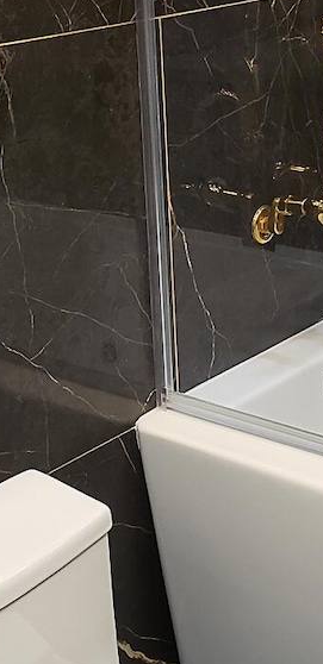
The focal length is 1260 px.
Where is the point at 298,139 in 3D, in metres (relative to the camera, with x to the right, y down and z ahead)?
(0.21, -0.29, 1.91)

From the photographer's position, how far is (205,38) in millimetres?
1783

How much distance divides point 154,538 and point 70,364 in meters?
0.38

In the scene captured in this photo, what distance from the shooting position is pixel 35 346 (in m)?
1.70

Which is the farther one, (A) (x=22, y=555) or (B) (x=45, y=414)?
(B) (x=45, y=414)

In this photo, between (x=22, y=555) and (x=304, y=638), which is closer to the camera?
(x=22, y=555)

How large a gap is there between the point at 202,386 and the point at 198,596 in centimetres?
32

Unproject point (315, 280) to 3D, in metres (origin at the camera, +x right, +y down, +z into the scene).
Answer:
(0.25, -0.08, 2.01)

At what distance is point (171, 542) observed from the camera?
1.91 metres

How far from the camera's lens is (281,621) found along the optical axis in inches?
70.7

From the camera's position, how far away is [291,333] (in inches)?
78.8

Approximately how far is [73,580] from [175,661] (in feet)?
2.16

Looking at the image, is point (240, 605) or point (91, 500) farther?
point (240, 605)

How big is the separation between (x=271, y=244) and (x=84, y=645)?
0.71 meters

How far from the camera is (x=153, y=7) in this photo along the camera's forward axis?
173cm

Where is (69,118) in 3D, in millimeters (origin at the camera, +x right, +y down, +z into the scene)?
(-122, -285, 1670)

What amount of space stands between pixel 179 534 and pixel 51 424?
29 cm

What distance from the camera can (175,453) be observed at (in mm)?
1837

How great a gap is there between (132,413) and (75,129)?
17.9 inches

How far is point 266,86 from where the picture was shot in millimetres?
1857

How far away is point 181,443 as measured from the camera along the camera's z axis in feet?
5.98
